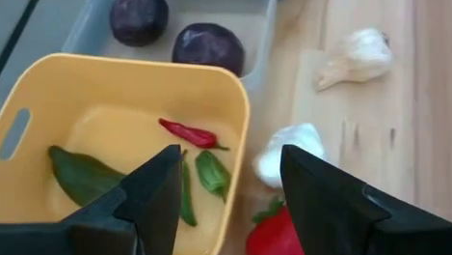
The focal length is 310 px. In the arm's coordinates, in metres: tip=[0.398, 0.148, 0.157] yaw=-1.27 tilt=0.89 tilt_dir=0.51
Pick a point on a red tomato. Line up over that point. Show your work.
Red tomato: pixel (277, 243)
Going straight down, the gripper lands at: (261, 217)
Gap right in the picture ≈ 0.009 m
Gap up in the picture ≈ -0.018 m
Picture right, in the arm's axes = (cos(yaw), sin(yaw)) = (cos(-1.27), sin(-1.27)) = (0.296, -0.955)
Picture up, in the arm's axes = (-sin(yaw), cos(yaw)) = (0.955, 0.296)
Move = gap right × picture right + gap up × picture up = 0.009 × (0.296, -0.955) + (-0.018) × (0.955, 0.296) = (-0.015, -0.014) m
Target = tip + move = (0.398, 0.148) + (-0.015, -0.014) = (0.383, 0.134) m
Length of the move = √((-0.015)² + (-0.014)²) = 0.021 m
Already lined up (within 0.02 m)? 0.021 ≥ 0.02, so no
